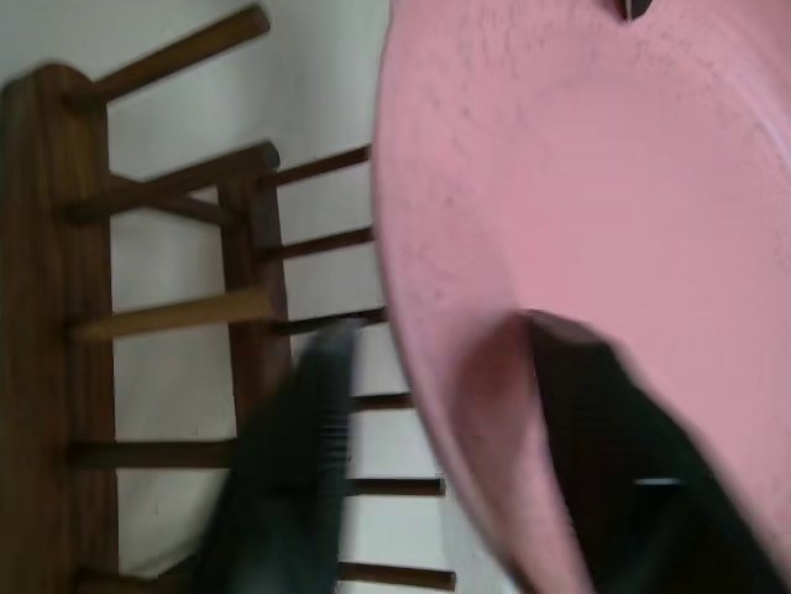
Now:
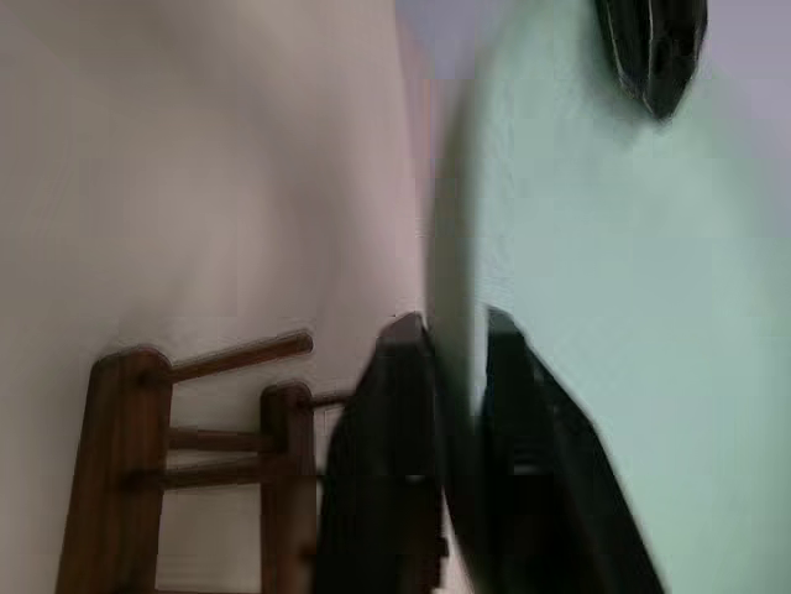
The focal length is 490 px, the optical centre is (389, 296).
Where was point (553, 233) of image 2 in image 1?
out of view
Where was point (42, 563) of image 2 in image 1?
out of view
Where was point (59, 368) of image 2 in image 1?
out of view
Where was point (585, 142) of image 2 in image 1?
out of view
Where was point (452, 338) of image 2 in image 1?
on the gripper
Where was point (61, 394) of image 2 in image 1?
out of view
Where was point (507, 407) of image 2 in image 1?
on the gripper
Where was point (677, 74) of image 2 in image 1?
out of view
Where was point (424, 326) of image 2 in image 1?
on the gripper
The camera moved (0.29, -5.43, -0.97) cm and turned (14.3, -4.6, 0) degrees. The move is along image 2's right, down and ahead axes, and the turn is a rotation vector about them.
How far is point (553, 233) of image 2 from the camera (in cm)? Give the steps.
Same point in image 1: out of view, so can't triangulate
Depth ≈ 12.5 cm
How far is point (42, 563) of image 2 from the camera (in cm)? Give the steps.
Same point in image 1: out of view, so can't triangulate
Depth ≈ 15.9 cm
